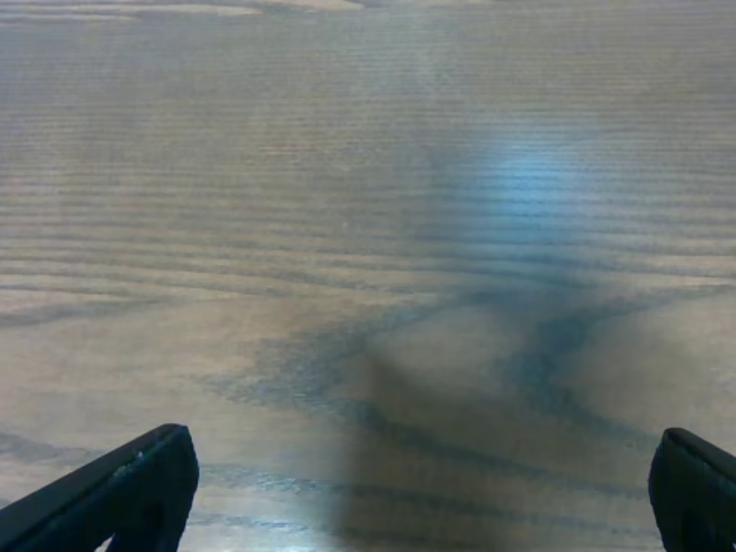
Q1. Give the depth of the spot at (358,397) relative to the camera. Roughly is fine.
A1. Roughly 8 inches.

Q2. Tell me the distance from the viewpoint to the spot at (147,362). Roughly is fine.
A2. It's roughly 9 inches from the lens.

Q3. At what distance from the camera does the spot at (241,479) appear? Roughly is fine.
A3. About 8 inches.

